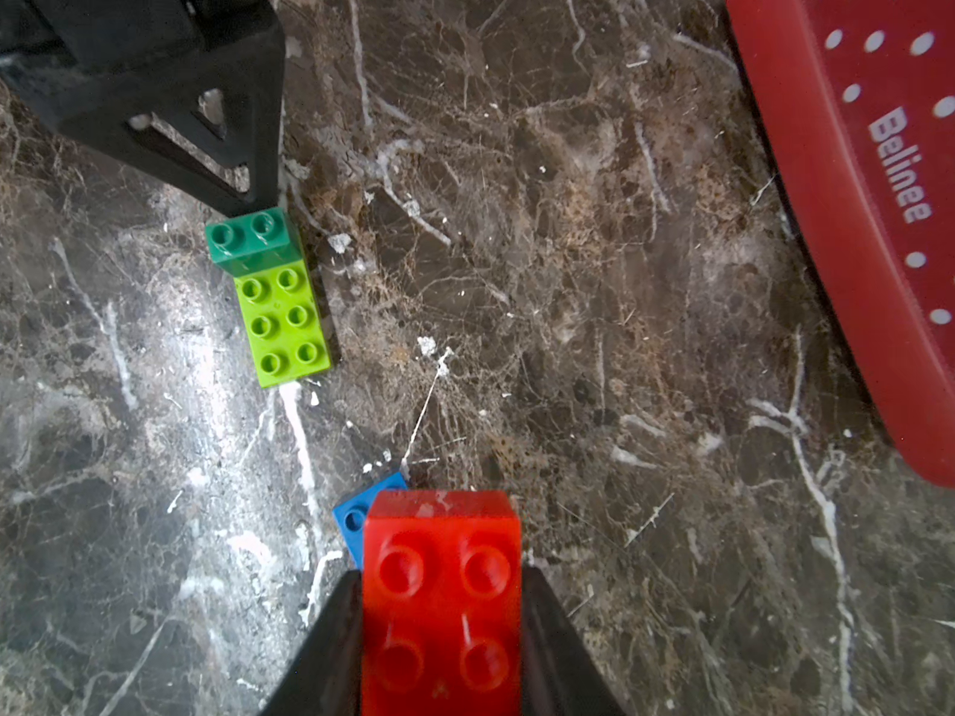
Operator: If a line-scan sensor read this frame column by column starting from the left edge, which would it capture first, the dark-green brick at (250, 241) or the red brick at (442, 602)?
Robot: the dark-green brick
Operator: The lime-green brick at (283, 322) would vanish from the frame earliest under a pan in which direction, right or left?
Robot: right
Operator: To touch the red brick at (442, 602) and then the dark-green brick at (250, 241), should the gripper travel to the right or left?
Robot: left
Operator: Does the red brick at (442, 602) fail to be farther from the camera than the dark-green brick at (250, 241)?
Robot: yes
